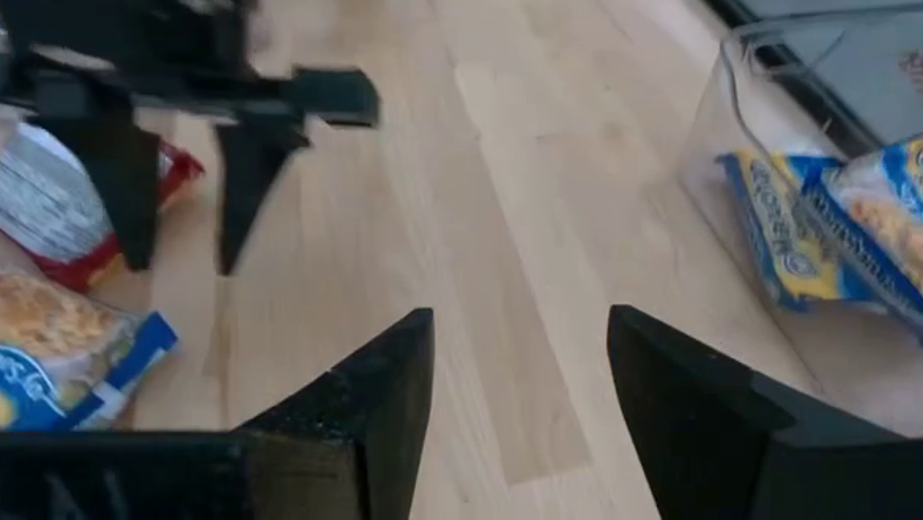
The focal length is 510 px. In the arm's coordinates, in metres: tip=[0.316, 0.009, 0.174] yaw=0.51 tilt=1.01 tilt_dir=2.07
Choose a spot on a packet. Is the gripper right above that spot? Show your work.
Packet: at (60, 352)
Where the gripper would land: (485, 496)
Gap right in the image ≈ -0.214 m
Gap up in the image ≈ 0.056 m
Image right, in the arm's axes = (cos(yaw), sin(yaw)) = (cos(0.51), sin(0.51)) = (0.873, 0.488)
Image up, in the arm's axes = (-sin(yaw), cos(yaw)) = (-0.488, 0.873)
Move = gap right * image right + gap up * image up = -0.214 * (0.873, 0.488) + 0.056 * (-0.488, 0.873) = (-0.214, -0.056) m
Target = tip + move = (0.316, 0.009) + (-0.214, -0.056) = (0.102, -0.047) m
Length of the move = sqrt((-0.214)^2 + (-0.056)^2) = 0.221 m
Lined up (within 0.02 m)? 0.221 >= 0.02, so no
